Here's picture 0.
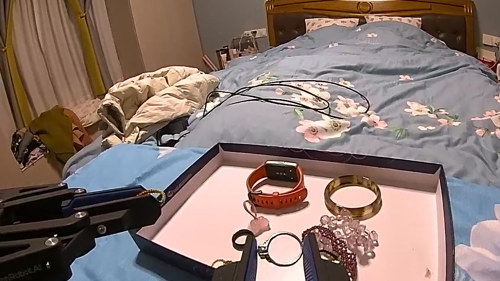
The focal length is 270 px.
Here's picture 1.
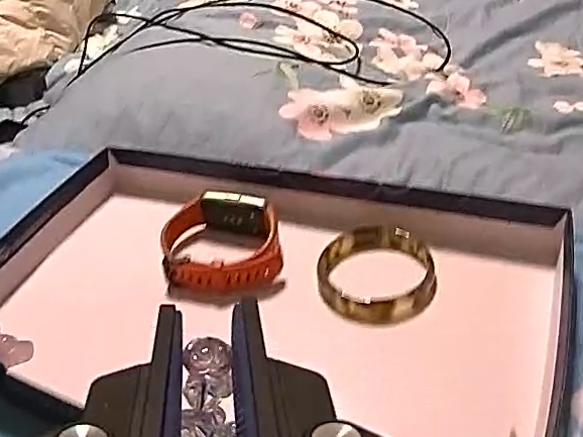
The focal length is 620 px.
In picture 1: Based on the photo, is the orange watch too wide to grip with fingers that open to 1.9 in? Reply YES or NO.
YES
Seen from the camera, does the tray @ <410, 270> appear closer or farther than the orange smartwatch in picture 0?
Closer
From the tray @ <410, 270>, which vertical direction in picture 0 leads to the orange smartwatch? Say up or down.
Up
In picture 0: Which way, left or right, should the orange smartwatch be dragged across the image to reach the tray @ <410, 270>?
Right
